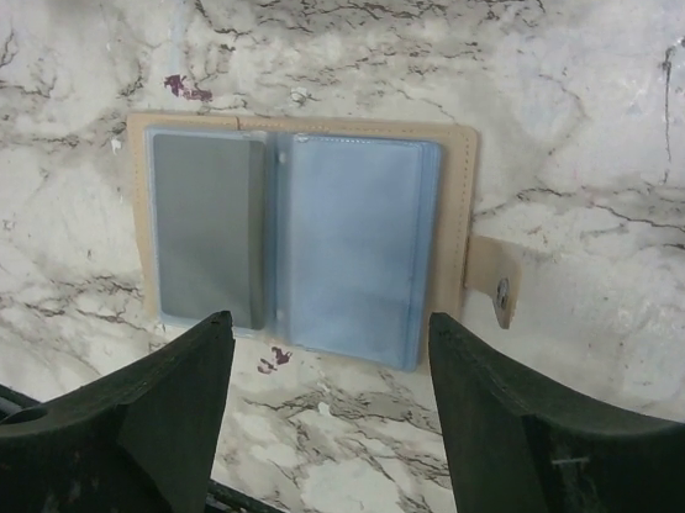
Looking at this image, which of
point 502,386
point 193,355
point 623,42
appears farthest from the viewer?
point 623,42

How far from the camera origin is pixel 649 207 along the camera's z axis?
0.169m

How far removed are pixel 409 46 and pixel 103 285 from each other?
0.200 metres

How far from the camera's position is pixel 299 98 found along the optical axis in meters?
0.202

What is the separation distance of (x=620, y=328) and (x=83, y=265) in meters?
0.264

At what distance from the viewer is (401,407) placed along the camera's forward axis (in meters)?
0.222

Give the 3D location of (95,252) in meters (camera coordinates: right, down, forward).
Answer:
(-0.133, -0.002, 0.260)

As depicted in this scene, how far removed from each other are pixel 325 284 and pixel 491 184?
8.3cm

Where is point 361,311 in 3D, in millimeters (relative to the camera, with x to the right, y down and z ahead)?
(8, 24, 213)

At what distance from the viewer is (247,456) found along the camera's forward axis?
0.262 metres

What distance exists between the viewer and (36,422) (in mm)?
70

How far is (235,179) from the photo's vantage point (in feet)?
0.677

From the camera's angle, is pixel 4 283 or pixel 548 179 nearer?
pixel 548 179

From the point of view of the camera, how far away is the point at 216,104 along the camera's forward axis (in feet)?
0.706

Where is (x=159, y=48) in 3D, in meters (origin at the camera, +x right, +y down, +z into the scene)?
(-0.082, -0.093, 0.217)

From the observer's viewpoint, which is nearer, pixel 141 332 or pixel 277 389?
pixel 277 389

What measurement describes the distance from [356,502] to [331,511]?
1.6 cm

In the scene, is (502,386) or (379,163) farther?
(379,163)

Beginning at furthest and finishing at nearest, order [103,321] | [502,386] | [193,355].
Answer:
[103,321] → [193,355] → [502,386]

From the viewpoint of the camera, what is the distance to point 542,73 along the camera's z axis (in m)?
0.170

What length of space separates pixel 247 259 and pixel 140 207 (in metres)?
0.070

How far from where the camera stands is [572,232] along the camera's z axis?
0.180m

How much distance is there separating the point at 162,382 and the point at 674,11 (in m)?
0.186
